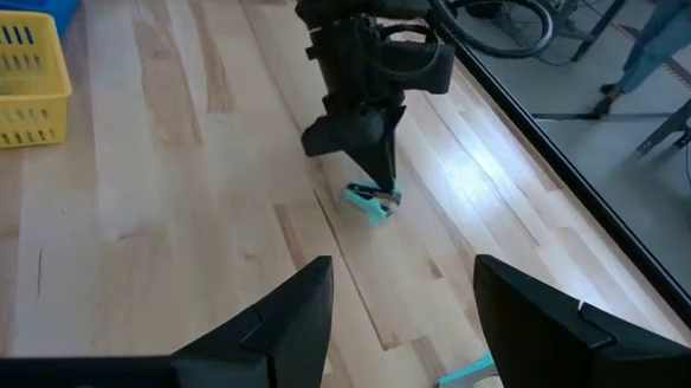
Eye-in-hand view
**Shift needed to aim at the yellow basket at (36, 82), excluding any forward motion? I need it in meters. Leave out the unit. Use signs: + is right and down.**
-0.319, -0.044

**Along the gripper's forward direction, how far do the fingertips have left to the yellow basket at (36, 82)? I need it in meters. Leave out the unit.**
0.268

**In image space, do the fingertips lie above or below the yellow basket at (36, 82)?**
below

